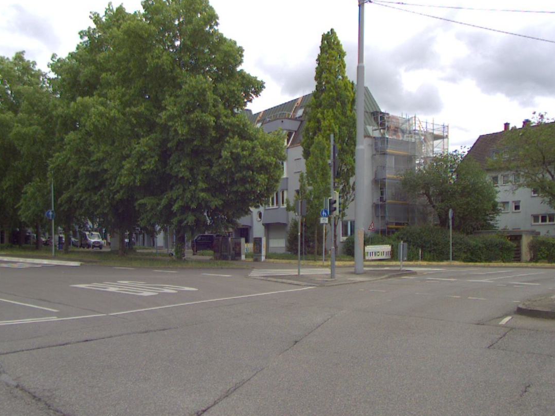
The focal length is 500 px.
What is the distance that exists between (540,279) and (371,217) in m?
26.2

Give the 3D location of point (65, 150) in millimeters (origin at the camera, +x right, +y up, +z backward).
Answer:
(-12774, 3351, -29454)

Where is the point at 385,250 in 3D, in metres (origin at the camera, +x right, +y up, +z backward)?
(7.97, -3.11, -39.15)

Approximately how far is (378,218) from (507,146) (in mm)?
20769

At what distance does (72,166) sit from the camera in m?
29.1

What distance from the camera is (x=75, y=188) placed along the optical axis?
102 ft

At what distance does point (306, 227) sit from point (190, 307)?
28.7 metres

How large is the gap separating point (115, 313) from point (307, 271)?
1205 centimetres

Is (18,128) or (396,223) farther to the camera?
(396,223)

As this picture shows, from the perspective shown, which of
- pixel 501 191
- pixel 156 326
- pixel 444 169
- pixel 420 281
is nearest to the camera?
pixel 156 326

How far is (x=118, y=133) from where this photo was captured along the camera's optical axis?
2470 centimetres

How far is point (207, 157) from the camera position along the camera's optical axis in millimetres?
24992

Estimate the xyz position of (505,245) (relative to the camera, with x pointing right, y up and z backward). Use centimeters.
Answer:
(1687, -281, -4020)

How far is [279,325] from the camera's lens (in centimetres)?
887

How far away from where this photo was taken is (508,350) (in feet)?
24.1

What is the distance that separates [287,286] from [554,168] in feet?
152

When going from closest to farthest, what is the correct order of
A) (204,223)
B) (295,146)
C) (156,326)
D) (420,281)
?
(156,326), (420,281), (204,223), (295,146)

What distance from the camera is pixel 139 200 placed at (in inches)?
957

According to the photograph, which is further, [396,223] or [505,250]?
[396,223]

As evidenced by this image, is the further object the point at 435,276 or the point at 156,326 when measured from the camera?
the point at 435,276

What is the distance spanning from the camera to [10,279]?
16501mm

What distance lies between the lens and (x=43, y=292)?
13189mm

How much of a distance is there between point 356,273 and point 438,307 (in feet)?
29.0
